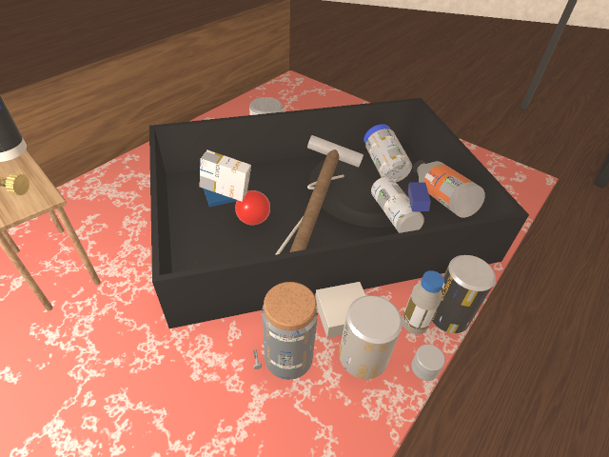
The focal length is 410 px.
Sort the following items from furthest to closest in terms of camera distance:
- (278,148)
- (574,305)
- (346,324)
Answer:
(574,305) → (278,148) → (346,324)

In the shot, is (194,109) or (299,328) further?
(194,109)

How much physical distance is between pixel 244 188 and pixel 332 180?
0.792 ft

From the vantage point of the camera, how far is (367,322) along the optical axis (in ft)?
1.780

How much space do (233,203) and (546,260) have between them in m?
1.325

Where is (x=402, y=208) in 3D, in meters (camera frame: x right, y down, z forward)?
(0.178, -0.037, 0.758)

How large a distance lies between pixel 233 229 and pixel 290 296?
0.312 meters

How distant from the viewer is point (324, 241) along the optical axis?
2.582ft

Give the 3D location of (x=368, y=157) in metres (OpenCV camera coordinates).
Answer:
(0.148, -0.164, 0.958)

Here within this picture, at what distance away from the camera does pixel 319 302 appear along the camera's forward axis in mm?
661

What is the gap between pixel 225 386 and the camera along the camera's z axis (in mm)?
587

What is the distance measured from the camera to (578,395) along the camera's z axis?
1227 mm

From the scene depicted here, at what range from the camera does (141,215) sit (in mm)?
819

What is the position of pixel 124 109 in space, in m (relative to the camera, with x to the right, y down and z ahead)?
(-0.401, -0.266, 0.922)

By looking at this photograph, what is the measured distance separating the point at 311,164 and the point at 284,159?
0.066 m

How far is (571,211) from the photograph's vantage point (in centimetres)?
180.4

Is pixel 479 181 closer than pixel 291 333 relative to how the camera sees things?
No

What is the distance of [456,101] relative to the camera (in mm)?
2458

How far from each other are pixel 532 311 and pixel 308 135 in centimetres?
104.5

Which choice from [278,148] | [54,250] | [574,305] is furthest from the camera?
[574,305]

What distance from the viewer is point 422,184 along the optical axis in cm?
77.3

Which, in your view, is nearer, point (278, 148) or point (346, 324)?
point (346, 324)

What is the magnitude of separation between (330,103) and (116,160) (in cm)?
58.0
